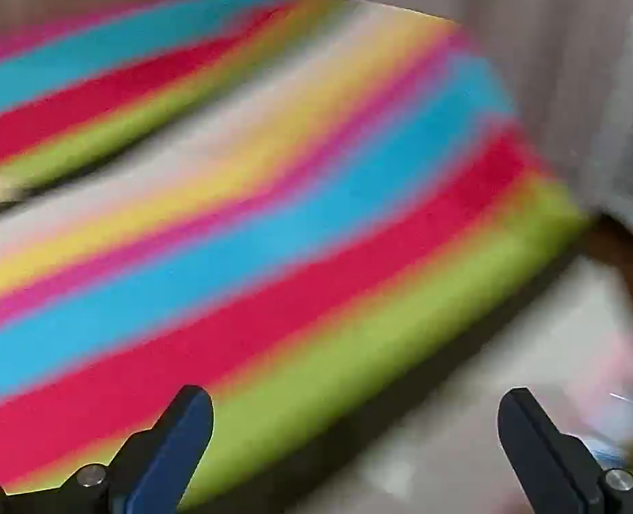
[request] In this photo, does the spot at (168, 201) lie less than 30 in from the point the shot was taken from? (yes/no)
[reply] yes
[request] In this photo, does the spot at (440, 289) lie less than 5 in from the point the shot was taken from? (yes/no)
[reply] no
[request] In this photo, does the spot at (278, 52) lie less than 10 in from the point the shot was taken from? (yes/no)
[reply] no
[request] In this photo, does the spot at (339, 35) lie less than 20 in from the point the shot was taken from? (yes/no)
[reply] yes
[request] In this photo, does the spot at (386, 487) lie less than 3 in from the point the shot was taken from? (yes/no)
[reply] no
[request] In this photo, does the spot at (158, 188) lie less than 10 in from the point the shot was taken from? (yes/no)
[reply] no
